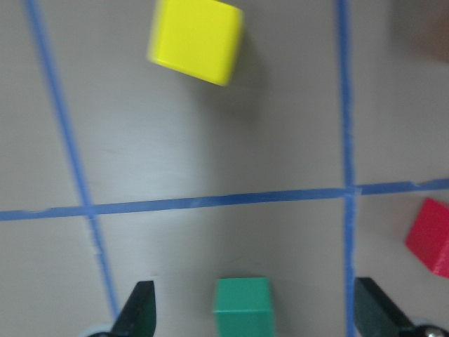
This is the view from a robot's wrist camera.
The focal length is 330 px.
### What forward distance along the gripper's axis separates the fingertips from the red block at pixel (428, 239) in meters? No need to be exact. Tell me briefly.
Approx. 0.11 m.

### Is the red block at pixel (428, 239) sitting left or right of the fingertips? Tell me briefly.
My answer: right.

